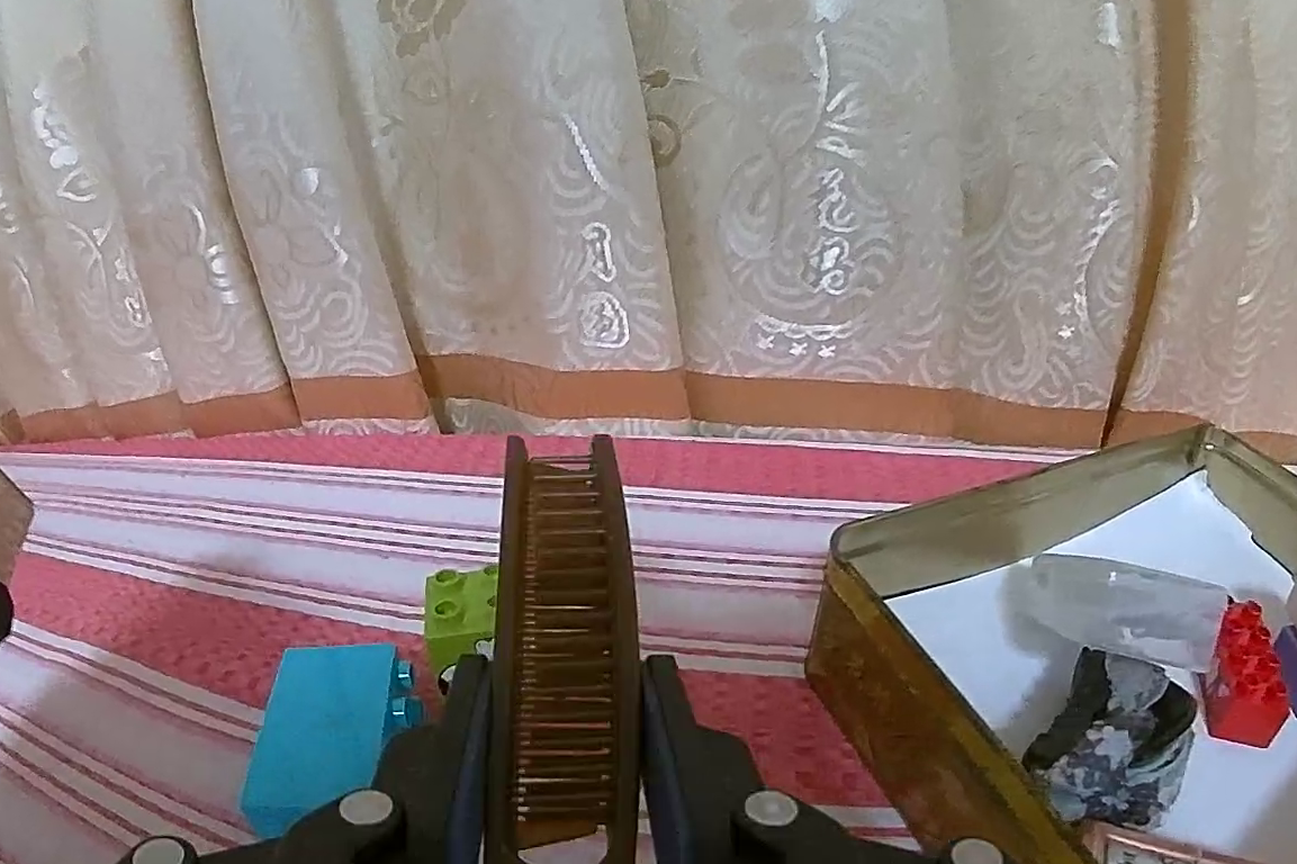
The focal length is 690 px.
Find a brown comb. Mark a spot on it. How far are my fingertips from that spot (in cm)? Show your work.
Where the fingertips would meet: pixel (564, 687), depth ≈ 12.9 cm
Brown comb: pixel (564, 667), depth ≈ 11.4 cm
Ahead = object depth - fingertip depth = 11.4 - 12.9 = -1.5 cm
Right of the fingertips ≈ 0.0 cm
Down from the fingertips ≈ -0.8 cm
Total distance = √(ahead² + right² + down²) = √((-1.5)² + 0.0² + (-0.8)²) = 1.7 cm
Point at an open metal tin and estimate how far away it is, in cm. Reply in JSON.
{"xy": [924, 712], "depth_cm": 15.2}
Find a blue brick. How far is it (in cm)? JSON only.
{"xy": [322, 729], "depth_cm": 17.7}
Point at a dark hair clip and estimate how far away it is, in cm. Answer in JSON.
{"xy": [1115, 740], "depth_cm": 12.7}
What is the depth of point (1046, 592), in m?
0.200
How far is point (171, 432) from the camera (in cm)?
45.0
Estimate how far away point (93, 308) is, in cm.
40.5
